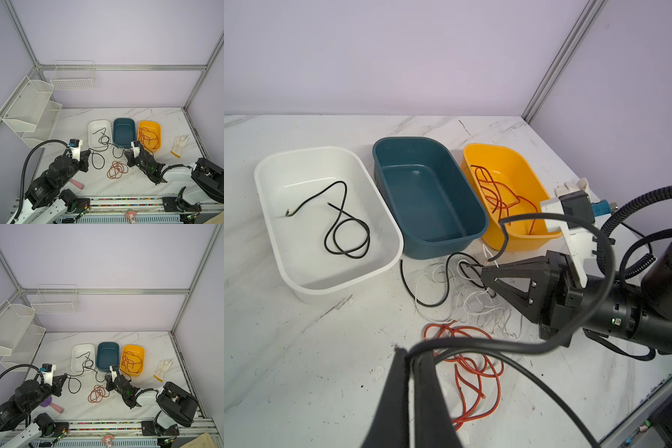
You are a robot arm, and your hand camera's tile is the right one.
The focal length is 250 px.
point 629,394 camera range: 0.427 meters
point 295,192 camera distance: 0.403 meters
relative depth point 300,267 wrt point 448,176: -0.188 meters
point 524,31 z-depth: 0.709 meters
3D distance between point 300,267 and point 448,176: 0.322 meters
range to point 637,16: 0.688 meters
